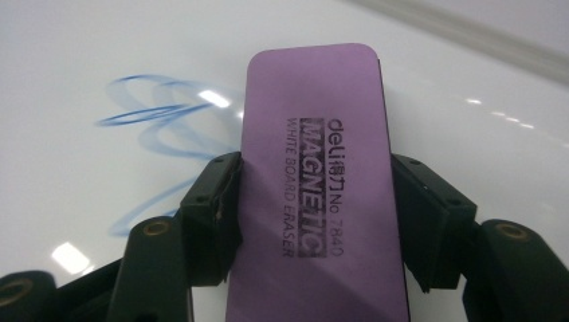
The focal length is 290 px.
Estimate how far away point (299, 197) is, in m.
0.082
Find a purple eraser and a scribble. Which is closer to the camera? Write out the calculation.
Purple eraser: pixel (317, 271), depth ~ 7.7 cm
Scribble: pixel (176, 106), depth ~ 14.3 cm
Depths: 7.7 < 14.3
Closer to the camera: purple eraser
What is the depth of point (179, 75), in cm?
14.9
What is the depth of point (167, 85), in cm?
14.8
